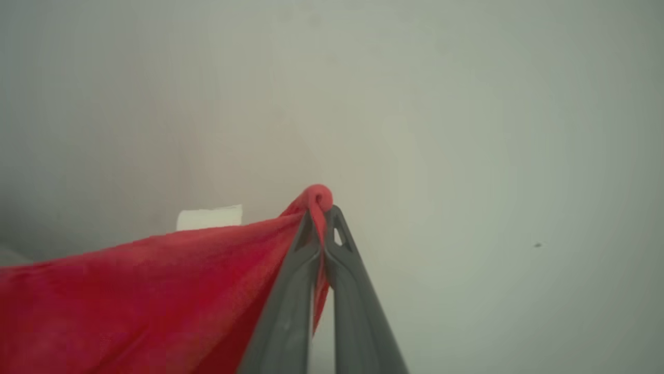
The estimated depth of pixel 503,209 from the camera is 10.1 in.
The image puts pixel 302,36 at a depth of 8.7 in.
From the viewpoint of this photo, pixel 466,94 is 10.1 in away.
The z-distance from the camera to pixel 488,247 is 10.7 in.
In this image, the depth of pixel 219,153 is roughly 10.6 in.
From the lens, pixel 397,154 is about 9.8 in away.
